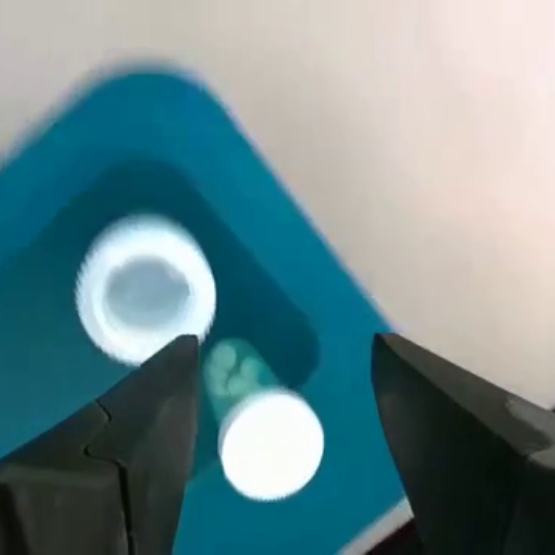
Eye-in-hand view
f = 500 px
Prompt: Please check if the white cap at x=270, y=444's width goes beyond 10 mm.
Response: Yes

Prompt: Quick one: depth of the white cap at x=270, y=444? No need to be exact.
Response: 0.13 m

